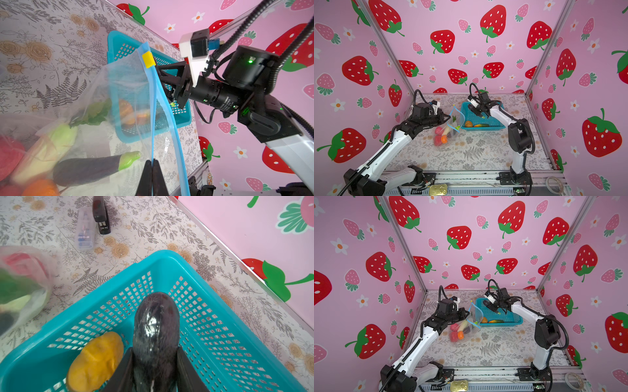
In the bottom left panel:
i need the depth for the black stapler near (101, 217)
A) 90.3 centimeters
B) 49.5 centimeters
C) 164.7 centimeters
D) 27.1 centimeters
D) 27.1 centimeters
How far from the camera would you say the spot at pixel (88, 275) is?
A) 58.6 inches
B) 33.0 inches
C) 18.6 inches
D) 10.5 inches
D) 10.5 inches
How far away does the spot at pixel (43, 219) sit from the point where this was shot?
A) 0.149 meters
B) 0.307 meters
B) 0.307 meters
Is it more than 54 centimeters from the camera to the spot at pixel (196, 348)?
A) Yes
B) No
B) No
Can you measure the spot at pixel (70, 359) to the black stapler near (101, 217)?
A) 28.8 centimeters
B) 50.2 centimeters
A) 28.8 centimeters
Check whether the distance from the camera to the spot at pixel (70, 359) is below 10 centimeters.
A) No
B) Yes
A) No
